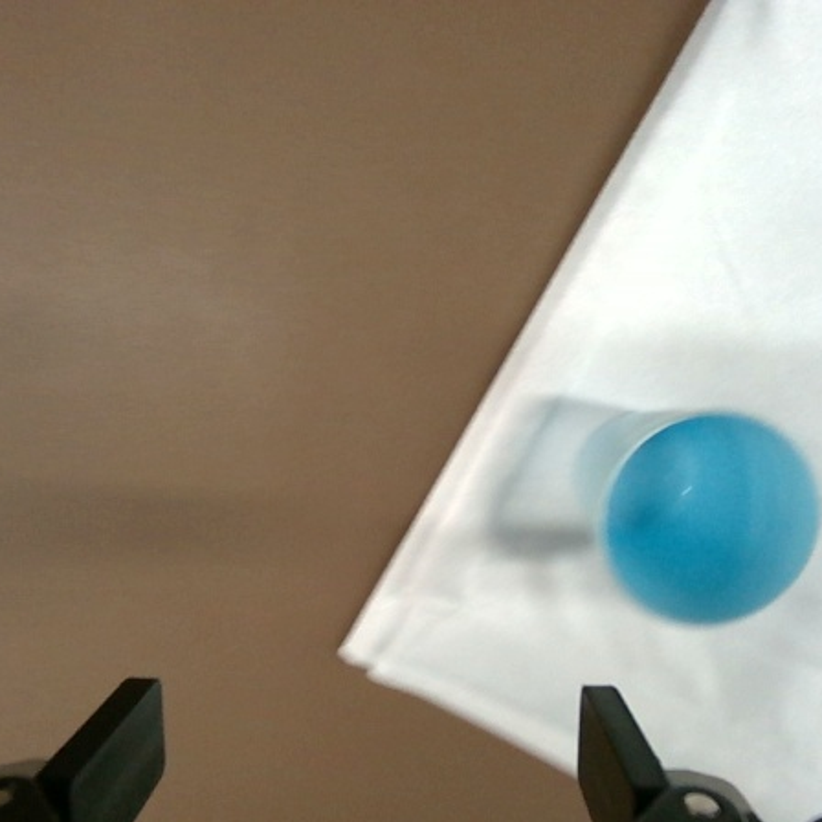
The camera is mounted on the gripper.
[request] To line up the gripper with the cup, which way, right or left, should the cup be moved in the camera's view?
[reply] left
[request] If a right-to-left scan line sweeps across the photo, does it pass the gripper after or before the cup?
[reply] after
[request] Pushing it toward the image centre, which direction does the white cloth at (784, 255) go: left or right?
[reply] left
